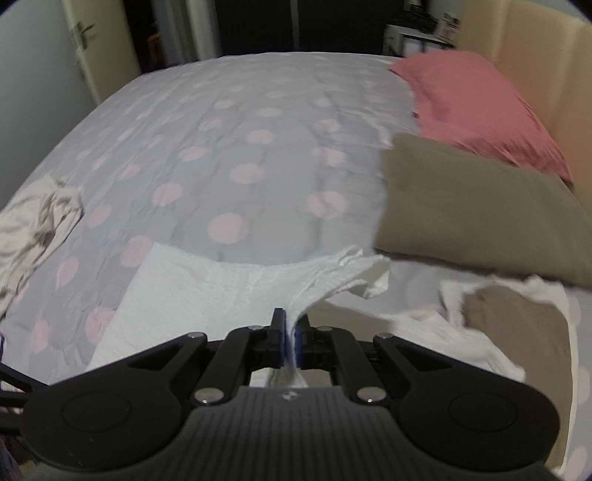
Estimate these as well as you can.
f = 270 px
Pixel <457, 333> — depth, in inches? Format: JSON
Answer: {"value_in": 9.6}
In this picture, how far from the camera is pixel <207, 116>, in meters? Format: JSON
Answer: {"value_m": 0.721}
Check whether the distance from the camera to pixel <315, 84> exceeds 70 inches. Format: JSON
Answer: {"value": false}
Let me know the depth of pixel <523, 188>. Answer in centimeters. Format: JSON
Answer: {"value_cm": 35.9}
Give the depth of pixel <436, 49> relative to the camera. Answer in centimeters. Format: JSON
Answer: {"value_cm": 104.8}
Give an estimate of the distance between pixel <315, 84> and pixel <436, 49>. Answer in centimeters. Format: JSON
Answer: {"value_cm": 89.6}
